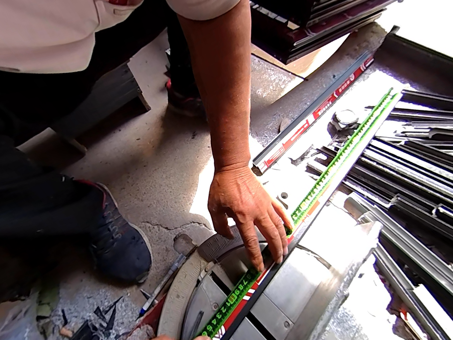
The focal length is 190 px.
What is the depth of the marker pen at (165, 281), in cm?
42.8
